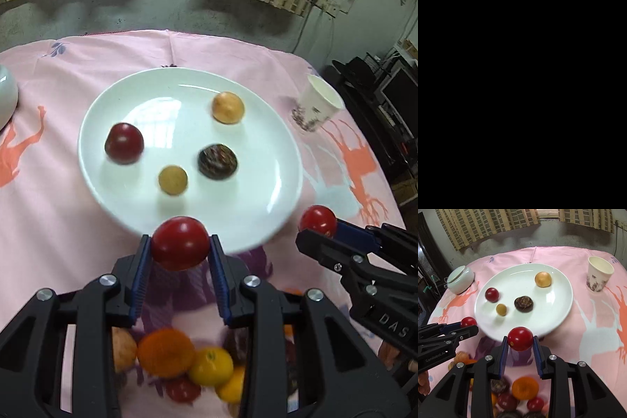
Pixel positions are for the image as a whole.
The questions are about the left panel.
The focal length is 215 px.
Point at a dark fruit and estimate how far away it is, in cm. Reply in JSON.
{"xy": [217, 160], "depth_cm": 21.5}
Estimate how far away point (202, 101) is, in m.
0.282
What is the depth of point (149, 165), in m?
0.225
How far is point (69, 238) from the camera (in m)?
0.177
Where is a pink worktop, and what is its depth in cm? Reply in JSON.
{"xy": [46, 222], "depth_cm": 17.8}
